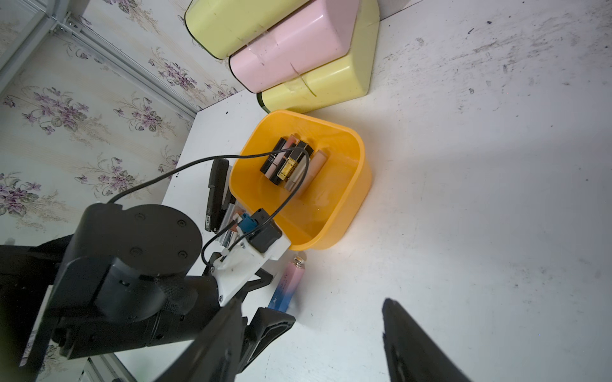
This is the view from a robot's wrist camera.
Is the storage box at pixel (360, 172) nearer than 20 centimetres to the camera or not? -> No.
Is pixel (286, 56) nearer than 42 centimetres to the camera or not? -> Yes.
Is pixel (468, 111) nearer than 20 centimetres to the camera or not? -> No.
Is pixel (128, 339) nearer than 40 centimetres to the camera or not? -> Yes.
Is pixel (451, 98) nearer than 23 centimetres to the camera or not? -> No.
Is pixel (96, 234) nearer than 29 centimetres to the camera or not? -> Yes.
